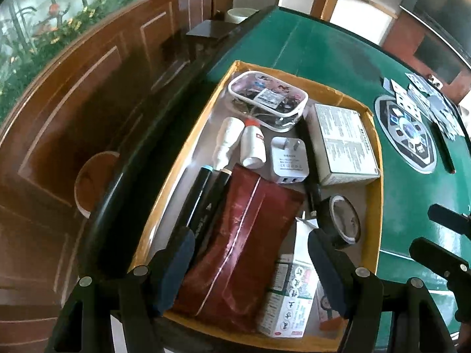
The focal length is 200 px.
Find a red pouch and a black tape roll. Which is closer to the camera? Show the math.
Red pouch: at (222, 290), depth ~ 14.6 cm
Black tape roll: at (338, 217), depth ~ 19.1 cm
Comparison: 14.6 < 19.1
Closer to the camera: red pouch
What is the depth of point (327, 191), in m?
0.223
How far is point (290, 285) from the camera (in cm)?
14.7
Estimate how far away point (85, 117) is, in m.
0.639
